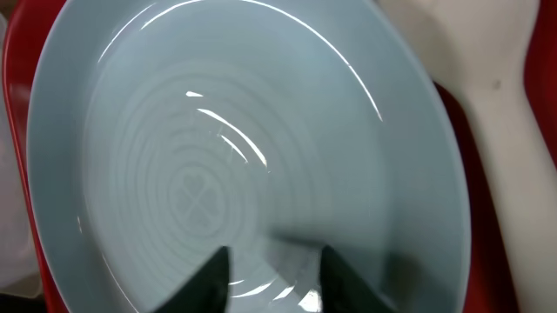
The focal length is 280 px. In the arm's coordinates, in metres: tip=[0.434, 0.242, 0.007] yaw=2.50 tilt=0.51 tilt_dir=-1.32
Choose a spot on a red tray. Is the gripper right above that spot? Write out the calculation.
Red tray: pixel (490, 295)
Spot straight below the gripper: (288, 244)
Gap right in the image ≈ 0.062 m
Gap up in the image ≈ -0.003 m
Image right, in the arm's axes = (cos(yaw), sin(yaw)) = (cos(2.50), sin(2.50)) = (-0.801, 0.598)
Image up, in the arm's axes = (-sin(yaw), cos(yaw)) = (-0.598, -0.801)
Move = gap right · image right + gap up · image up = 0.062 · (-0.801, 0.598) + (-0.003) · (-0.598, -0.801) = (-0.048, 0.039) m
Target = tip + move = (0.434, 0.242) + (-0.048, 0.039) = (0.386, 0.281) m
Distance to move = √((-0.048)² + 0.039²) = 0.062 m
Lined up (within 0.02 m)? 0.062 ≥ 0.02, so no
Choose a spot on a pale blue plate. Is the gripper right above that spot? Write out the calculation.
Pale blue plate: pixel (238, 121)
Spot straight below the gripper: (288, 244)
Gap right in the image ≈ -0.021 m
Gap up in the image ≈ 0.047 m
Image right, in the arm's axes = (cos(yaw), sin(yaw)) = (cos(2.50), sin(2.50)) = (-0.801, 0.598)
Image up, in the arm's axes = (-sin(yaw), cos(yaw)) = (-0.598, -0.801)
Move = gap right · image right + gap up · image up = -0.021 · (-0.801, 0.598) + 0.047 · (-0.598, -0.801) = (-0.011, -0.050) m
Target = tip + move = (0.434, 0.242) + (-0.011, -0.050) = (0.423, 0.192) m
Distance to move = √((-0.011)² + (-0.050)²) = 0.051 m
Lined up (within 0.02 m)? 0.051 ≥ 0.02, so no
